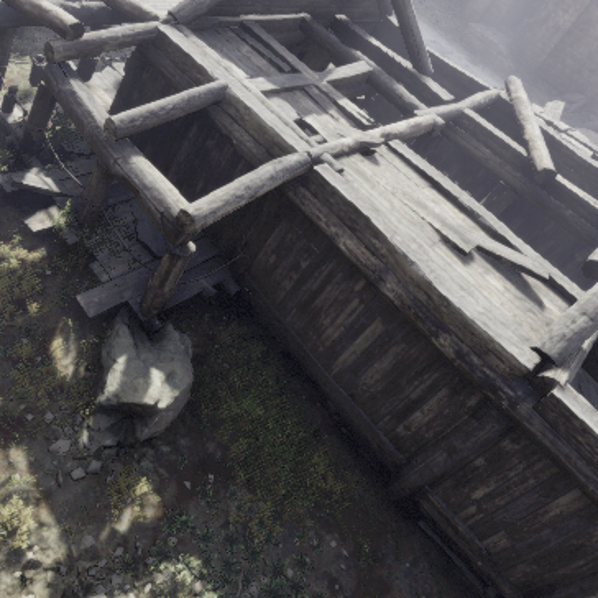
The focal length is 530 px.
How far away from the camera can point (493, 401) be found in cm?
824

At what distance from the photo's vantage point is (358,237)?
867cm

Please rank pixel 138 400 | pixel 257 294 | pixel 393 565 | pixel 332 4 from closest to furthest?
pixel 138 400 → pixel 393 565 → pixel 257 294 → pixel 332 4

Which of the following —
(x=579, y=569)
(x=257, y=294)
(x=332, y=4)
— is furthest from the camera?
(x=332, y=4)

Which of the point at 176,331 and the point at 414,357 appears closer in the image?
the point at 414,357

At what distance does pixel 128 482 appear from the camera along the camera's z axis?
7933 mm

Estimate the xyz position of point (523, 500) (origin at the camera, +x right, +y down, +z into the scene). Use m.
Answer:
(3.15, 2.80, 8.60)

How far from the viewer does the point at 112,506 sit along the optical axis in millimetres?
7667

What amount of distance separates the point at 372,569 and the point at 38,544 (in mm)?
5000

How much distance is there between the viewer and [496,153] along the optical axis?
43.4 feet

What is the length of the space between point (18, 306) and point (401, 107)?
9.39m

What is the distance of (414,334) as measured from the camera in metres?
8.74

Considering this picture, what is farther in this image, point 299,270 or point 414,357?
point 299,270

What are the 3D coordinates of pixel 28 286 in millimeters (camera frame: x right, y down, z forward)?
(-4733, -221, 8735)

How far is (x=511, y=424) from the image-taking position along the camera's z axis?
8.30 meters

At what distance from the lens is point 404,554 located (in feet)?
31.1

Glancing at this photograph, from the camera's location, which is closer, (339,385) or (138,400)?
(138,400)

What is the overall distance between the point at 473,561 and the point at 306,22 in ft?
39.6

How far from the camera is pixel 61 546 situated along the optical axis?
7.23m

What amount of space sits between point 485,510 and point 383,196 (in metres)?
5.14

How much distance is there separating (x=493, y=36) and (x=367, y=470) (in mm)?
31103

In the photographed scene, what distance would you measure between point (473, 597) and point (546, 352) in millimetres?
4350

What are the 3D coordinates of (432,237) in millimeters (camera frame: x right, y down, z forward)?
(2180, -1088, 9057)
